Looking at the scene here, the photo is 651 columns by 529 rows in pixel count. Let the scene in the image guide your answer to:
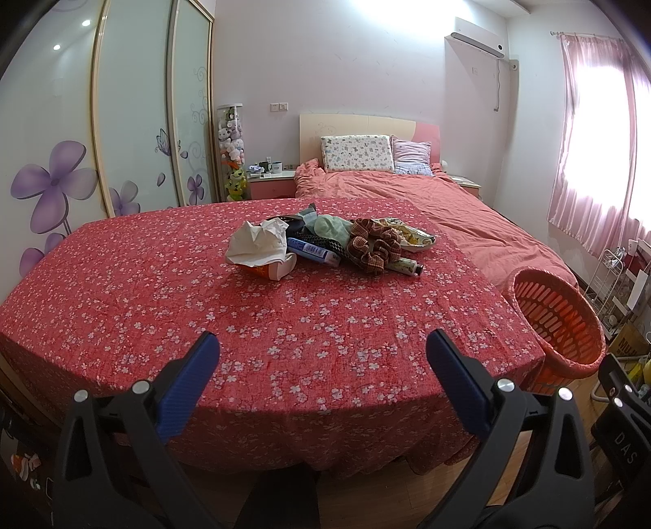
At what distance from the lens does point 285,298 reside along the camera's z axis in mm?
323

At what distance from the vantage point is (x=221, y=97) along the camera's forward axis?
6.087 feet

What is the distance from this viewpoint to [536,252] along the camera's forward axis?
3.142ft

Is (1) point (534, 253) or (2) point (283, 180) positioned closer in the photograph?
(1) point (534, 253)

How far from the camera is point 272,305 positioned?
0.310 metres

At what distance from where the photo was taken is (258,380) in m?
0.218

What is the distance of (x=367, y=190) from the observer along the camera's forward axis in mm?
1658

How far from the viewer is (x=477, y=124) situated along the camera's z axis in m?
2.181

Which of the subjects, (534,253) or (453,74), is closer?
(534,253)

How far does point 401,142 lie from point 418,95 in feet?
2.035

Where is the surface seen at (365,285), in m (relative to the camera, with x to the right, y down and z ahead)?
(0.058, 0.027, 0.349)

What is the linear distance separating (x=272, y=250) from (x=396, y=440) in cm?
30.0

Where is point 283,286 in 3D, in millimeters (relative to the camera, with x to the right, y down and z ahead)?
(-58, 27, 344)

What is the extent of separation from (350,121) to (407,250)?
215.1cm

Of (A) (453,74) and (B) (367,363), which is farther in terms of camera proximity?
(A) (453,74)

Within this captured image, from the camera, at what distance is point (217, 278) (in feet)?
1.161

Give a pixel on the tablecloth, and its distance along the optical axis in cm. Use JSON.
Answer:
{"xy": [285, 326], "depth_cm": 28.2}

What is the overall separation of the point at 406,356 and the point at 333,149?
2.138 m
